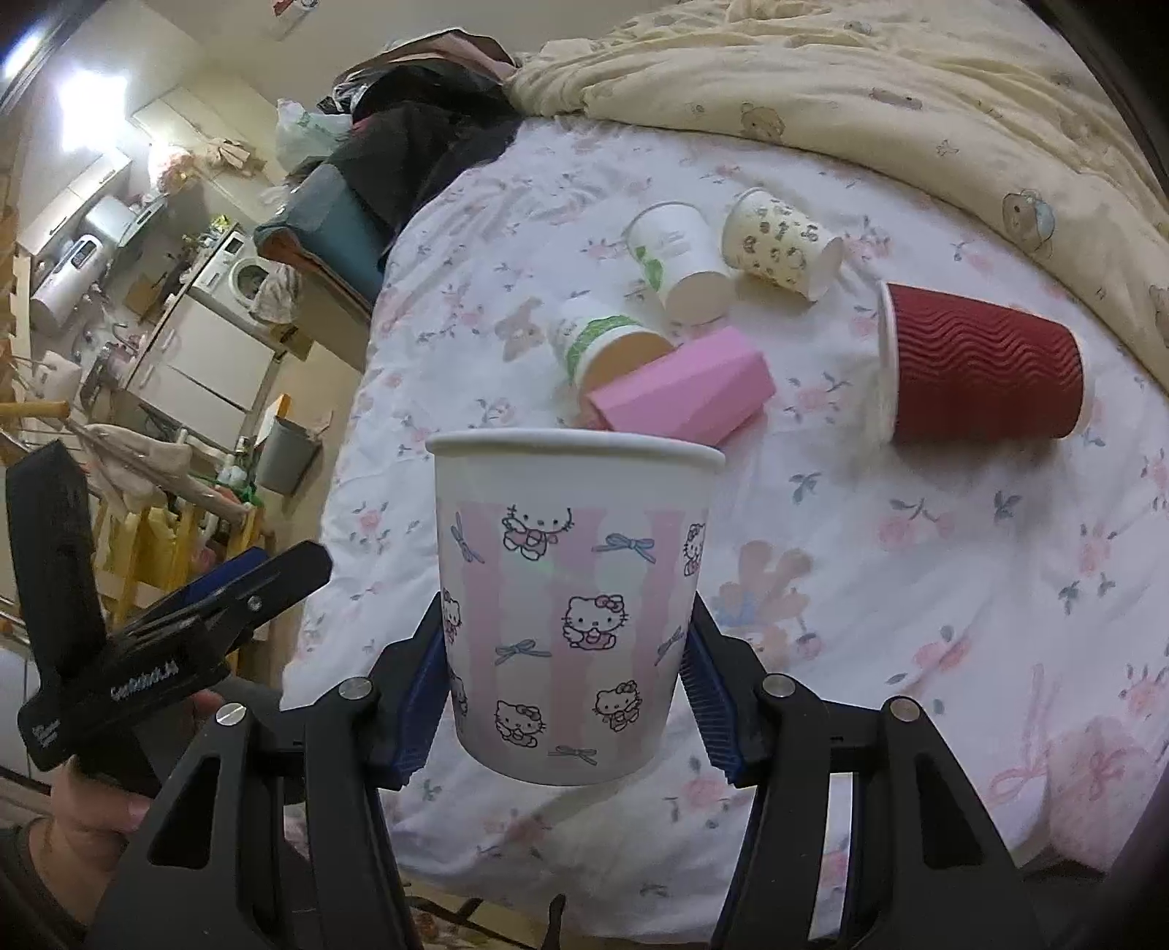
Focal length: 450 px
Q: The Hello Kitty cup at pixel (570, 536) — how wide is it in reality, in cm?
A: 5.2 centimeters
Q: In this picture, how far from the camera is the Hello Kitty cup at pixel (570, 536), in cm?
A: 7.7 centimeters
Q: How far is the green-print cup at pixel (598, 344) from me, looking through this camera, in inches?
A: 9.8 inches
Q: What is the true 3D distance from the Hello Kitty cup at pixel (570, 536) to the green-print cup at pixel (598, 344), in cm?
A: 19.5 centimeters
